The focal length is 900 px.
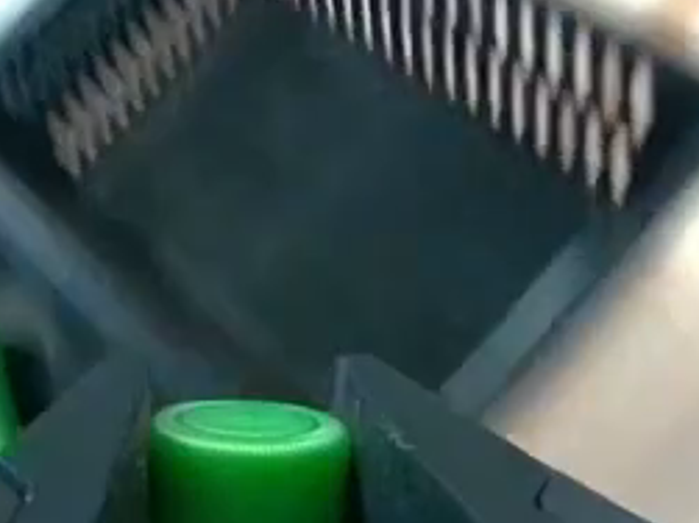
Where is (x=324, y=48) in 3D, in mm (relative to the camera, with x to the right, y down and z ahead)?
(-8, -61, 261)

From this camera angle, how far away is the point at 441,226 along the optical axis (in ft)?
0.778

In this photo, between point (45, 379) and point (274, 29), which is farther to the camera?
point (274, 29)

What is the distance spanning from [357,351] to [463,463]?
15.1cm

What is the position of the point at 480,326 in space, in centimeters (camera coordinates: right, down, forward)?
(3.0, 1.5, 22.6)

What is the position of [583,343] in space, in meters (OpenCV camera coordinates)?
(0.052, 0.019, 0.223)

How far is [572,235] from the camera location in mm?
229

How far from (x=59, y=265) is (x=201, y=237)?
2.40 inches

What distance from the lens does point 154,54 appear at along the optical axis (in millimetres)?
258

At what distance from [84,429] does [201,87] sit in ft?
0.649

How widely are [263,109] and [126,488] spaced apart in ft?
0.631

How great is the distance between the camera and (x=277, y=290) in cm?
23.9

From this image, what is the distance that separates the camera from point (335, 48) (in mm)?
260

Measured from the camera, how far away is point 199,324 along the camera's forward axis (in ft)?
0.772

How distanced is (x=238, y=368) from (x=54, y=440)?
15.0 centimetres

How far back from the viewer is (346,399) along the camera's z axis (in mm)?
97

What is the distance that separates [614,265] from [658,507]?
0.062 metres

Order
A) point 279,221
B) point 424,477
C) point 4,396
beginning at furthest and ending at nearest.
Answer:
1. point 279,221
2. point 4,396
3. point 424,477

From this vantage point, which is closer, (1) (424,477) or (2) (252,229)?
(1) (424,477)

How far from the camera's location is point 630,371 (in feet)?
0.720

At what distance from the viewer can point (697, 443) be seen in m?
0.212

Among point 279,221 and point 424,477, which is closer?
point 424,477

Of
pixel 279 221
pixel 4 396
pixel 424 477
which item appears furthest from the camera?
pixel 279 221
